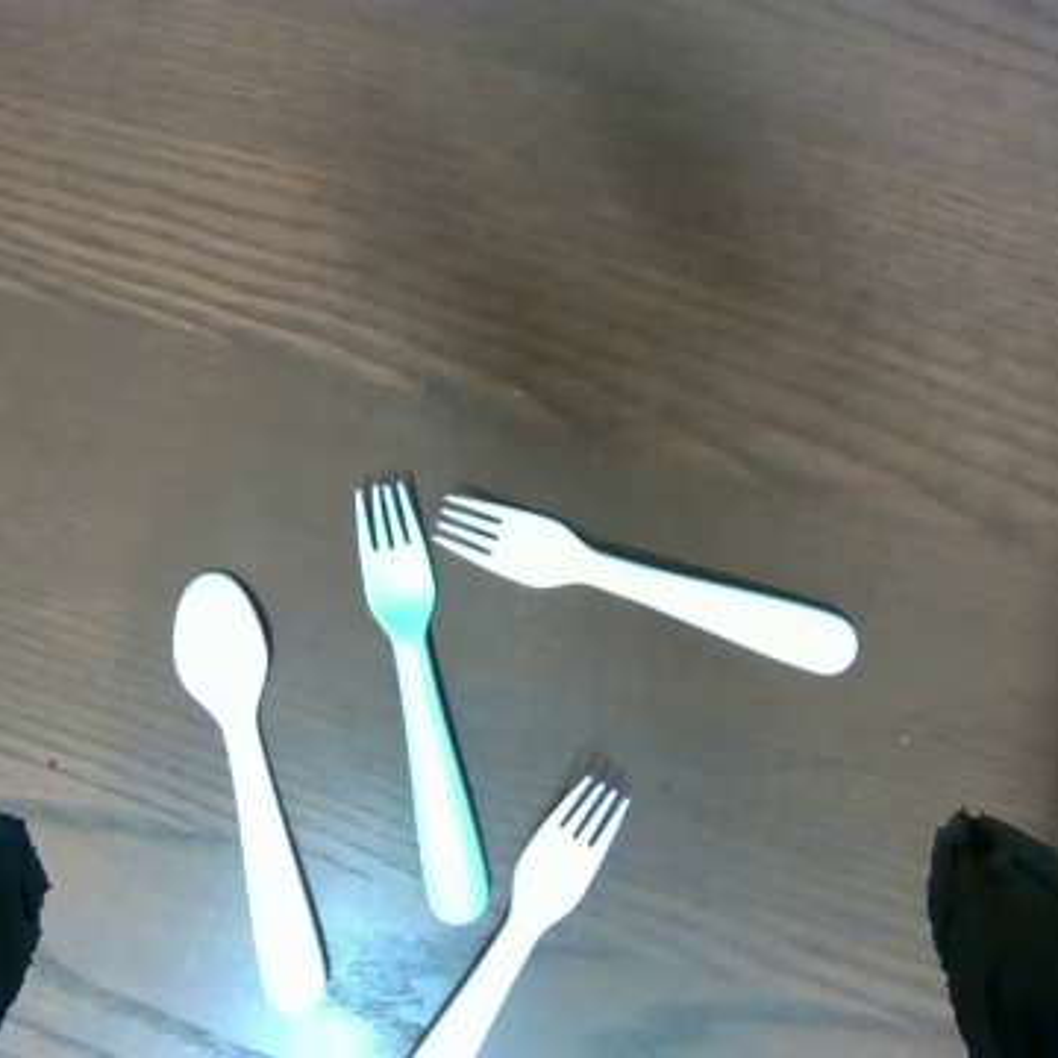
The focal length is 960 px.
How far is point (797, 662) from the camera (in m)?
0.353
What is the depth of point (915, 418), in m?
0.367
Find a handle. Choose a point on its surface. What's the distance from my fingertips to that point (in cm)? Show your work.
Where the fingertips would meet: at (465, 868), depth ≈ 9.5 cm
Handle: at (456, 886), depth ≈ 34.1 cm
Forward = object depth − fingertip depth = 34.1 − 9.5 = 24.6 cm
Right of the fingertips ≈ -0.6 cm
Down from the fingertips ≈ 9.4 cm
Distance = √(forward² + right² + down²) = √(24.6² + (-0.6)² + 9.4²) = 26.3 cm
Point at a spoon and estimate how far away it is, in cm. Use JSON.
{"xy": [221, 656], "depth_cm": 35.5}
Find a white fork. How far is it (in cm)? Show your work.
Position in the image: (498, 533)
Opposite edges: (441, 520), (854, 656)
Size in the image = √((854 − 441)² + (656 − 520)²) = 435 px
Actual size ≈ 16.1 cm
Distance from the camera = focal length × actual size / size in the image = 960 × 16.1 / 435 = 35.5 cm
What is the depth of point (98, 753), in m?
0.353
